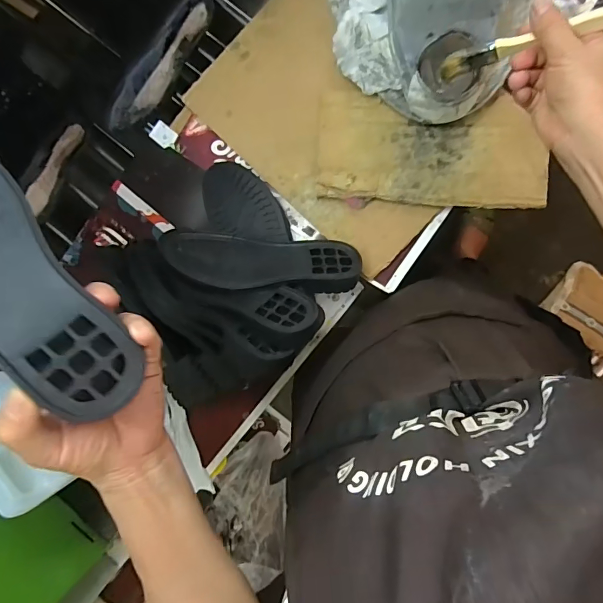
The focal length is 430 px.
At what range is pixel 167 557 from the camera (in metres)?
0.32

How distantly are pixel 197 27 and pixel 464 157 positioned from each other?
0.38 meters

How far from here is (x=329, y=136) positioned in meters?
0.49

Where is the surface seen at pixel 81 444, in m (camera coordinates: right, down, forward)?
(-0.136, 0.088, 0.275)

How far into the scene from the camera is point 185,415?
0.56 m

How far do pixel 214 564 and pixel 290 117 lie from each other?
0.45m

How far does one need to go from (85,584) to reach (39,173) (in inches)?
20.39

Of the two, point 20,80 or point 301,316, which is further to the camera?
point 20,80

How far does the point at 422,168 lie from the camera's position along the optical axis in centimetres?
48.2

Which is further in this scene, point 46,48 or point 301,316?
point 46,48

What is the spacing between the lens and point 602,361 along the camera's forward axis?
632 millimetres

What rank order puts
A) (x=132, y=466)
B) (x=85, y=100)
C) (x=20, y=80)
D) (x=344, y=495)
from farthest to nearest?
(x=85, y=100) > (x=20, y=80) > (x=132, y=466) > (x=344, y=495)

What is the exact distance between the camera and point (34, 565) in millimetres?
503

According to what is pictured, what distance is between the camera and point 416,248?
0.51 metres

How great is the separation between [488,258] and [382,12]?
0.90 meters

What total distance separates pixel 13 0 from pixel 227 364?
1.717ft

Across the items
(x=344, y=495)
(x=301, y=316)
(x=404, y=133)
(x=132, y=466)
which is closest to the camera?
(x=344, y=495)

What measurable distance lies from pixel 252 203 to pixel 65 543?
47.1 centimetres

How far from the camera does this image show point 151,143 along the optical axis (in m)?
0.55

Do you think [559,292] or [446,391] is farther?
[559,292]

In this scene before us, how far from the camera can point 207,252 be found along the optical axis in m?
0.48

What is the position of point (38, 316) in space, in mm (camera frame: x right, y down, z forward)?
(-151, 8, 254)

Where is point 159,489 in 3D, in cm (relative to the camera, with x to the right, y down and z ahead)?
(-10.1, 13.3, 31.7)
